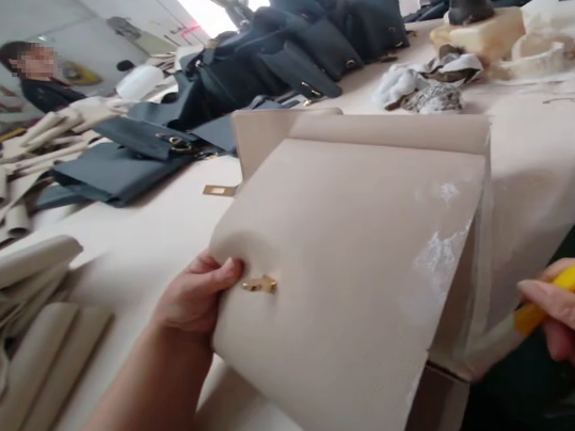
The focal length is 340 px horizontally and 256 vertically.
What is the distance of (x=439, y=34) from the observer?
45.6 centimetres

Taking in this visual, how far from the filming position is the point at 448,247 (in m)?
0.199

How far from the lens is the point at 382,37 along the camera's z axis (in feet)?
2.503

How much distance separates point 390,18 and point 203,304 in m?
0.899

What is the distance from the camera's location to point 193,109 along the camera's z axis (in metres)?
1.040

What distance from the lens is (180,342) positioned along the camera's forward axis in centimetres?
32.9

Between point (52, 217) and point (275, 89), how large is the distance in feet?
2.215

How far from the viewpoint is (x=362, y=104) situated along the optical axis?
63.6 cm

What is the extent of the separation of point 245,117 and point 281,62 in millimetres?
338

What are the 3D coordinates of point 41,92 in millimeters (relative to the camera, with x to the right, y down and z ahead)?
(-1480, -1036, 2413)

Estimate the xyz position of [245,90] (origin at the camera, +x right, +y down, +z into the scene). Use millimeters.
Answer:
(-116, -440, 903)

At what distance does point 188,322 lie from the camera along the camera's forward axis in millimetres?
326

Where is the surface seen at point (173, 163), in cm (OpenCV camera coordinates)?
(-23.6, -15.2, 80.2)

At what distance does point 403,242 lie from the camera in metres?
0.211

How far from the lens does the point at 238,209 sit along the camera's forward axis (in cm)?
30.8

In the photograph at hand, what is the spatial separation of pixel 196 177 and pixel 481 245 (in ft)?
2.007

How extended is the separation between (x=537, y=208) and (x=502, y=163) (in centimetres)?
8.4

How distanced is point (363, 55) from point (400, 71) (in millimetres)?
379
